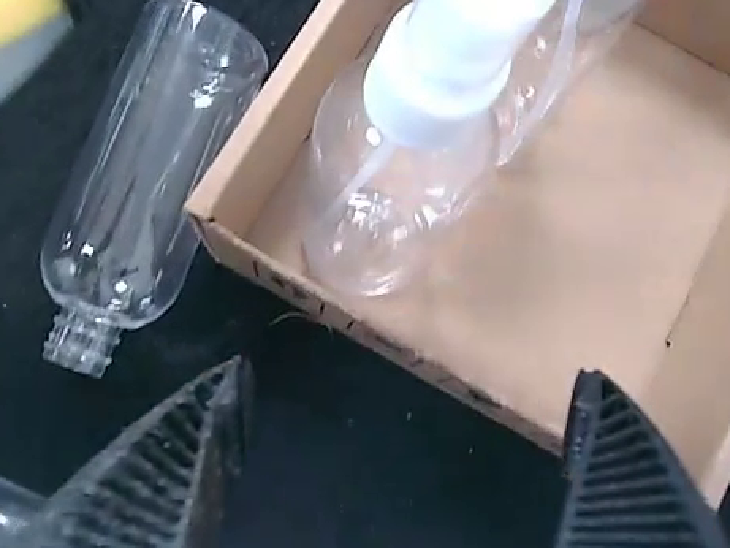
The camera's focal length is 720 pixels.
Pixel (16, 395) from the uncapped bottle at pixel (144, 179), distance? Roughly is fine. Reply in plain English.
Answer:
Roughly 80 millimetres.
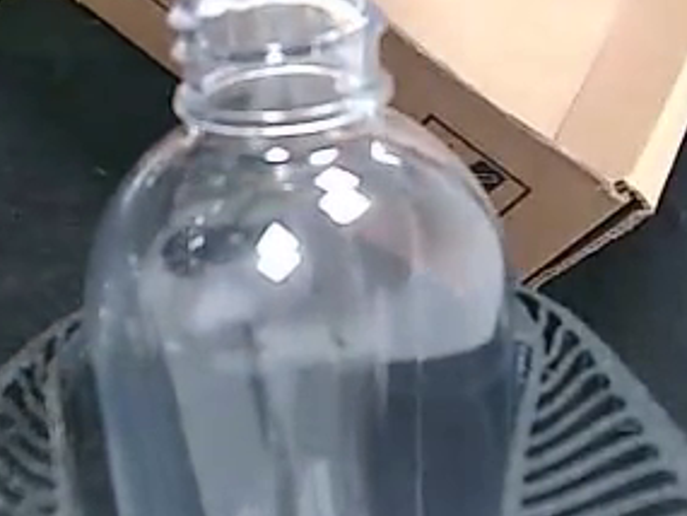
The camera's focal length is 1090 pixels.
Pixel (647, 259) from pixel (32, 136), distance? Roughly is fine. Reply in plain English.
Answer:
Roughly 138 millimetres.
